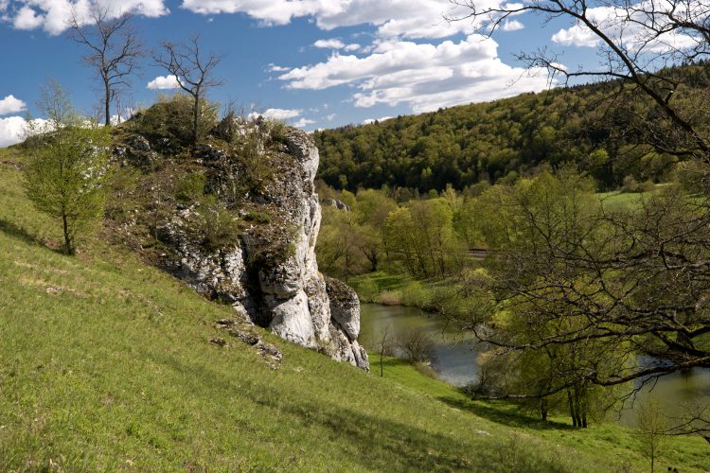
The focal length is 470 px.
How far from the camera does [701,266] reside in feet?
19.2

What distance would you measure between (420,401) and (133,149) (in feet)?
82.6

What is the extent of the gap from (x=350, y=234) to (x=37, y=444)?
6709cm

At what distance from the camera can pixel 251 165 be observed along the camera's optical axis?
101ft

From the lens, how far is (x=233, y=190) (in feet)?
96.7

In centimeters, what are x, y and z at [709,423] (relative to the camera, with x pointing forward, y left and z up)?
(711, -541, -285)

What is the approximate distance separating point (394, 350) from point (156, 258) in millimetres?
28460

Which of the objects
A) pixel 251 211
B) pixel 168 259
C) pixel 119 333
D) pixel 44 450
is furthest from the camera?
pixel 251 211

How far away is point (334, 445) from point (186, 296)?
1359 centimetres

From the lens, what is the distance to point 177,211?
27234 mm

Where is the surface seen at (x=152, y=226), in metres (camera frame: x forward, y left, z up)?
(25.80, 11.19, 0.55)

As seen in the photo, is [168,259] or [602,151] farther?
[168,259]

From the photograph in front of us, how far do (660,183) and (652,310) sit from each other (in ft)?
11.1

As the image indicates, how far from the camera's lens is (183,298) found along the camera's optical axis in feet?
68.7

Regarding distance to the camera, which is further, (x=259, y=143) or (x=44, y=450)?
(x=259, y=143)

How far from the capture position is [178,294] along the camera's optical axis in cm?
2177

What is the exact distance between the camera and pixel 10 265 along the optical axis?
15.4 m

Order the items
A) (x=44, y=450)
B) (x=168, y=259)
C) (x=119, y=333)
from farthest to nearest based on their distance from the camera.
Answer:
(x=168, y=259) > (x=119, y=333) > (x=44, y=450)

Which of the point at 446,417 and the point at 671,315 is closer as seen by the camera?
the point at 671,315

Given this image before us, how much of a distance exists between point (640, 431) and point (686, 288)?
61.9ft

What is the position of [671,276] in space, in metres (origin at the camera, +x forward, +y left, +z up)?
(6.27, -4.26, -0.54)

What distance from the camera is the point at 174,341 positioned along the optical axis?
1588 centimetres

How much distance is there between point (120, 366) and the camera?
1049 cm
